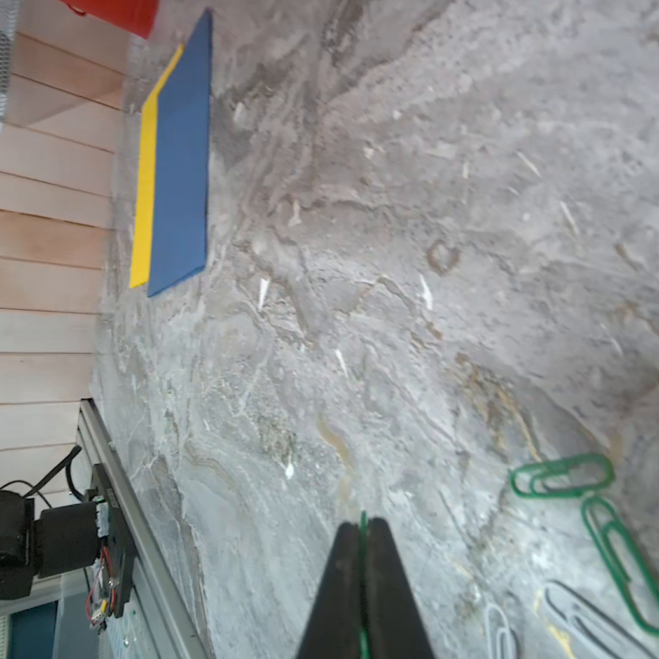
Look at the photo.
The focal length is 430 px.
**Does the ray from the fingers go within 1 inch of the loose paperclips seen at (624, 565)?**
No.

